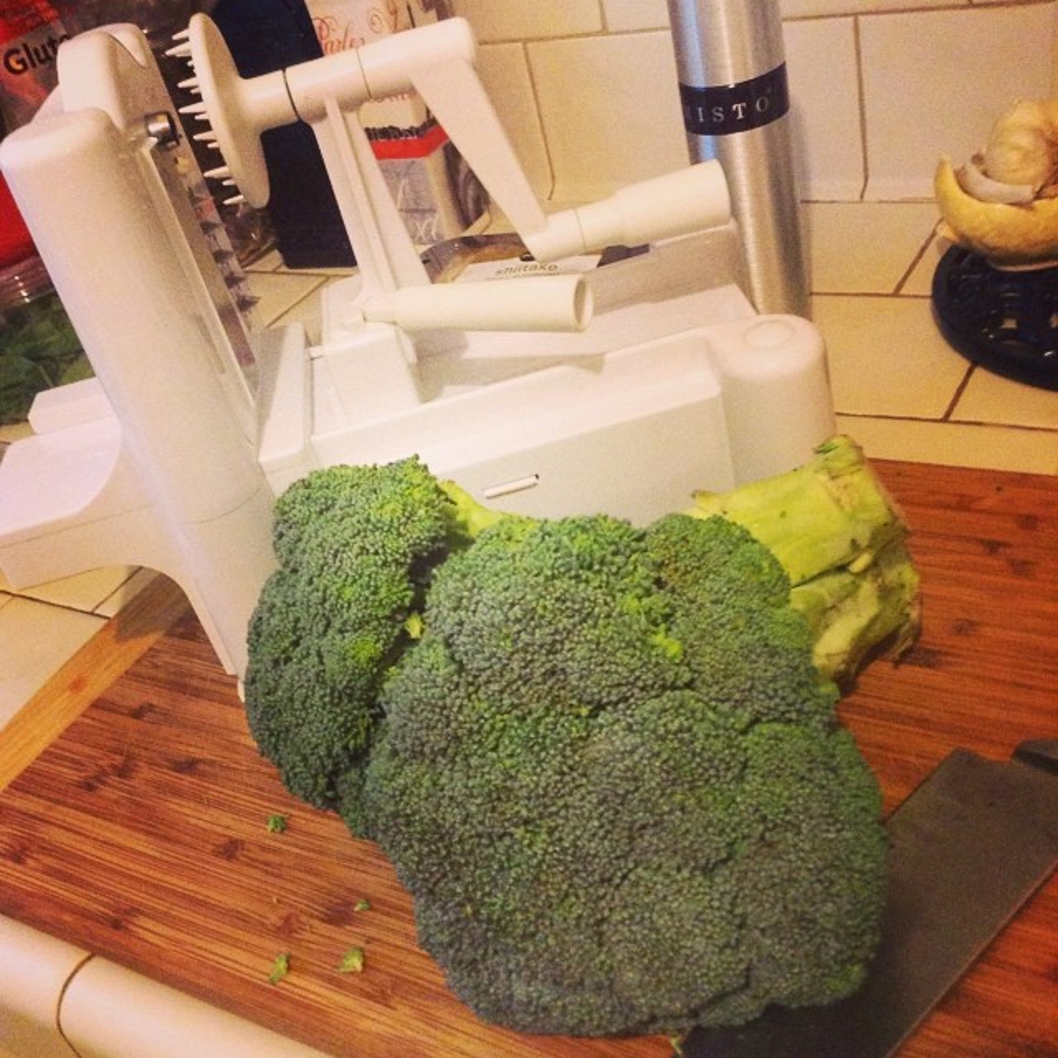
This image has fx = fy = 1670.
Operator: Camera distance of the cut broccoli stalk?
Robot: The cut broccoli stalk lies at roughly 50.5cm from the camera.
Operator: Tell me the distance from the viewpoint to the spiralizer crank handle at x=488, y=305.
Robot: From the lens, the spiralizer crank handle at x=488, y=305 is about 53.3cm away.
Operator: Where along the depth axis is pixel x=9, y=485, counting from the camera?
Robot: Relative to the camera, pixel x=9, y=485 sits at a depth of 56.4cm.
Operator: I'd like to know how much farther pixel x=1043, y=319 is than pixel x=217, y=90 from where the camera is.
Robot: The offset in depth of pixel x=1043, y=319 relative to pixel x=217, y=90 is 10.2cm.
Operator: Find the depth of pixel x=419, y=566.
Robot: Pixel x=419, y=566 lies at roughly 50.0cm from the camera.
